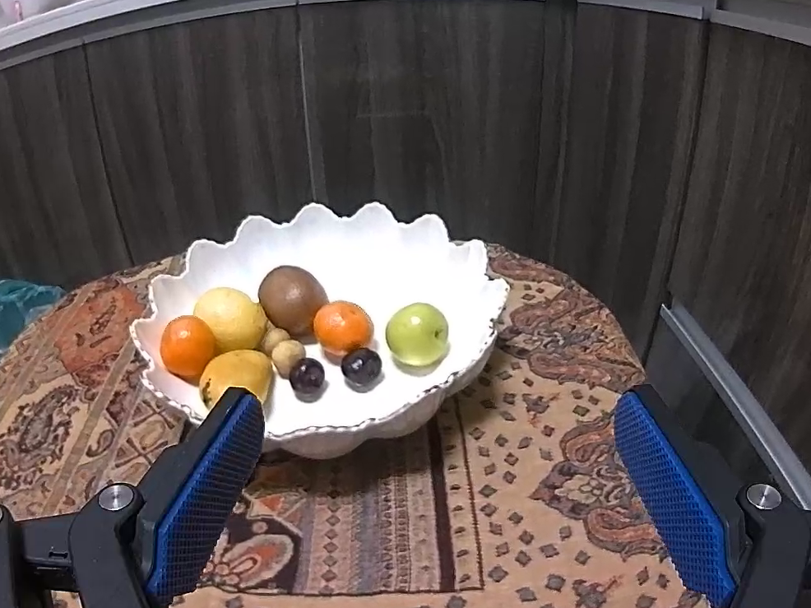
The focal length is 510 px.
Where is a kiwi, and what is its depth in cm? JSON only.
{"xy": [290, 295], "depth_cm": 39.5}
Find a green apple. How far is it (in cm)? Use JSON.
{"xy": [419, 329], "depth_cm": 36.7}
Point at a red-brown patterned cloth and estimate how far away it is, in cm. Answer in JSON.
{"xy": [469, 585], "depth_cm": 23.3}
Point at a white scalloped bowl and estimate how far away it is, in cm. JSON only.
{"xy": [377, 262], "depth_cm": 48.0}
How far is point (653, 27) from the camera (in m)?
0.514
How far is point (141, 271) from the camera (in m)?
0.518
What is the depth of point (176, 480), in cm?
7.4
